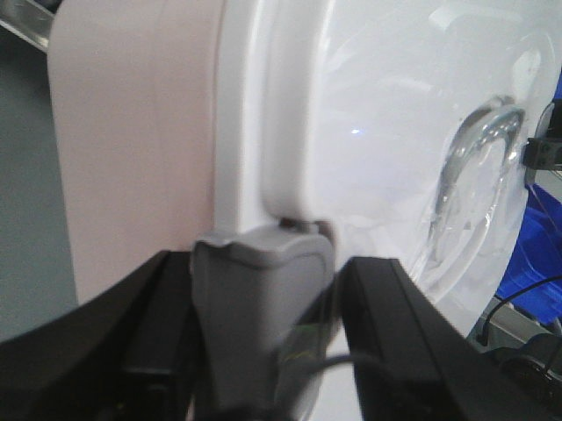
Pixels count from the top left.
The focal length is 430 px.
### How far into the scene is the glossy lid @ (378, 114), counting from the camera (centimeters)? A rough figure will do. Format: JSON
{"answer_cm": 12}

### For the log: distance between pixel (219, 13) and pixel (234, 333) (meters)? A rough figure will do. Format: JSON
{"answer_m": 0.07}

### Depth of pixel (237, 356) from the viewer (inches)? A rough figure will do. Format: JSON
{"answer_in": 4}

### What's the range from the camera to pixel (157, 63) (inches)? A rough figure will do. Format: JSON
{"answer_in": 4}

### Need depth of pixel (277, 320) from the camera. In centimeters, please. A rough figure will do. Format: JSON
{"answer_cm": 10}

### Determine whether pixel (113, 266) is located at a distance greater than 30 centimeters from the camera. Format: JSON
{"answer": false}

